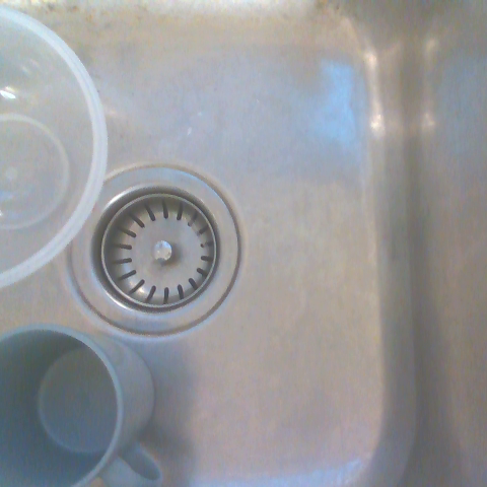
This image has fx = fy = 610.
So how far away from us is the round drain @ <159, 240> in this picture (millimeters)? about 409mm
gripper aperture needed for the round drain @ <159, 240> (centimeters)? about 7.6cm
